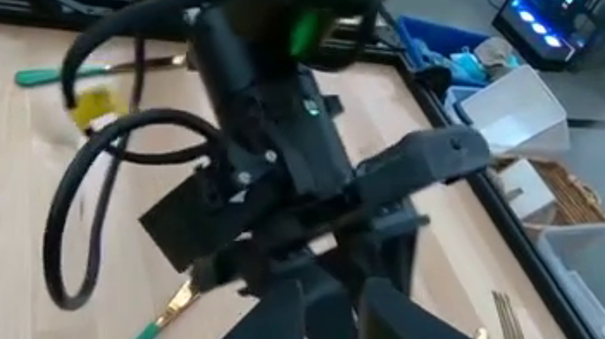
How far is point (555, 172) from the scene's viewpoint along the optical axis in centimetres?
207.3

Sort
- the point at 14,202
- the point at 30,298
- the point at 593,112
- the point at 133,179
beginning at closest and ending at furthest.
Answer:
the point at 30,298 < the point at 14,202 < the point at 133,179 < the point at 593,112

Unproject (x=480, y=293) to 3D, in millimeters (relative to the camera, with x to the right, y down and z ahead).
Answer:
(190, 134, 604)

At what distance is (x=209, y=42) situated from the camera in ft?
0.904

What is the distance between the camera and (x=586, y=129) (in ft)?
9.471

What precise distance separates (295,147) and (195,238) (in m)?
0.063

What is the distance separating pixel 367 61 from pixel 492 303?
0.429 meters

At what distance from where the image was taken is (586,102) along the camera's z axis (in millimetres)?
3100

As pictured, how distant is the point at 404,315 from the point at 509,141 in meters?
2.116

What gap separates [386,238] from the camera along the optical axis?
26.2 centimetres

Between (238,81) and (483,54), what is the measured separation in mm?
2577

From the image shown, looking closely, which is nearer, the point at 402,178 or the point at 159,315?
the point at 402,178

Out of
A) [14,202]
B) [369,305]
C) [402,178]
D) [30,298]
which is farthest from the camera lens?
[14,202]

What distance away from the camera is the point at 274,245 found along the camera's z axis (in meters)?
0.263

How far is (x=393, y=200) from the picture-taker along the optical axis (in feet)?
0.739

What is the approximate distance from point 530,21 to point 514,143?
1.533 metres

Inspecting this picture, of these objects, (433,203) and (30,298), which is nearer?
(30,298)

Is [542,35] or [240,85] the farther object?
[542,35]

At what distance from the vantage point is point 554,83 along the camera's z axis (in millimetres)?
3151

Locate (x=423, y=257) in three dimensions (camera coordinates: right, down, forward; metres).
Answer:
(0.131, 0.096, 0.615)

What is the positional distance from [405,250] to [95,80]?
0.496m

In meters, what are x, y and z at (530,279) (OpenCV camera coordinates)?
(0.259, 0.127, 0.644)

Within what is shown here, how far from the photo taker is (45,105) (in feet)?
1.942
